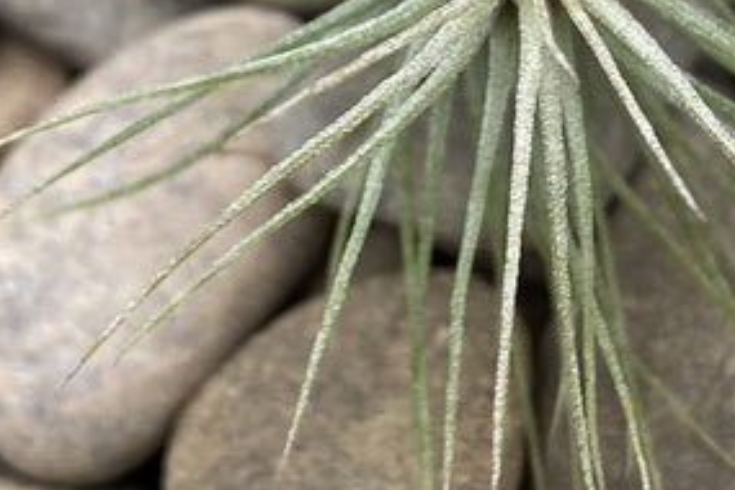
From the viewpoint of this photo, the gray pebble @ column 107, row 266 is 230 mm away.
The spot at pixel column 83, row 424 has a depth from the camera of 225 mm.
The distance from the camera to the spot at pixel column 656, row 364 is 221 mm.
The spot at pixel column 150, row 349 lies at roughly 226 mm from the camera.
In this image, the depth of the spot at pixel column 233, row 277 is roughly 230 mm.
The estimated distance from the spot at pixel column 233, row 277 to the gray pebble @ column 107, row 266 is 12 mm.
